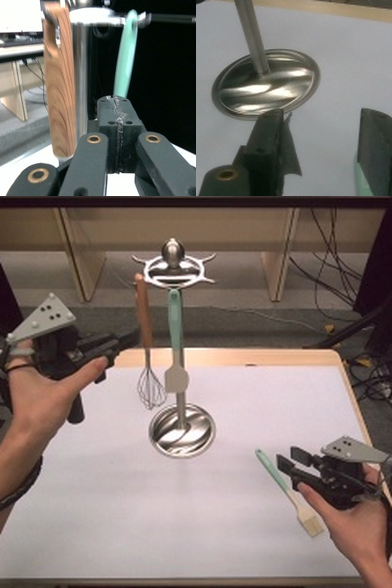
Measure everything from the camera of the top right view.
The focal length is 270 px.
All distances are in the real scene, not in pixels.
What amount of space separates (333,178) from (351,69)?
16.8 centimetres

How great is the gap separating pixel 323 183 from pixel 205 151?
0.138m

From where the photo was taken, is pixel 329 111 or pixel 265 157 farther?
pixel 329 111

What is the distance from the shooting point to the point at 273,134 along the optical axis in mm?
86

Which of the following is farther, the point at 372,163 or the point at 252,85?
the point at 252,85

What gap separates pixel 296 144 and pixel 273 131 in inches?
7.85

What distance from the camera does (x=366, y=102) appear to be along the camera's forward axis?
0.315 metres

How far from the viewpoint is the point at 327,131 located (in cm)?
29.2

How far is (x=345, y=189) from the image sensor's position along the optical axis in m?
0.238

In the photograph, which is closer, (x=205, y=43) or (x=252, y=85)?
(x=252, y=85)

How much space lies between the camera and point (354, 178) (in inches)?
9.63

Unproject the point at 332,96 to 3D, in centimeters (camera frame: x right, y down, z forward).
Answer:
(4.7, -0.1, 33.2)

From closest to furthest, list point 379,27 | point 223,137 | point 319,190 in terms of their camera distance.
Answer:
point 319,190 < point 223,137 < point 379,27

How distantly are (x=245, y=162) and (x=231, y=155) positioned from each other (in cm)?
22.2

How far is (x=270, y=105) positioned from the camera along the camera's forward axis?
1.081 ft

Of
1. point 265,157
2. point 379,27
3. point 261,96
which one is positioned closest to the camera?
point 265,157

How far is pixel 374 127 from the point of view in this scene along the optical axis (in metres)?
0.088

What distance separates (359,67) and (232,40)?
0.228 meters

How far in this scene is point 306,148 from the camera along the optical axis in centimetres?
27.8

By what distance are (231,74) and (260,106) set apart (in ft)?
0.266

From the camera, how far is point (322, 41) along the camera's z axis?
1.396ft

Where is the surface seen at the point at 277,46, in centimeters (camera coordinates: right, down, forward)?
(-2.5, -8.2, 43.4)

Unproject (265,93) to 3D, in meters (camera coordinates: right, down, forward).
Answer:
(-0.036, -0.006, 0.345)
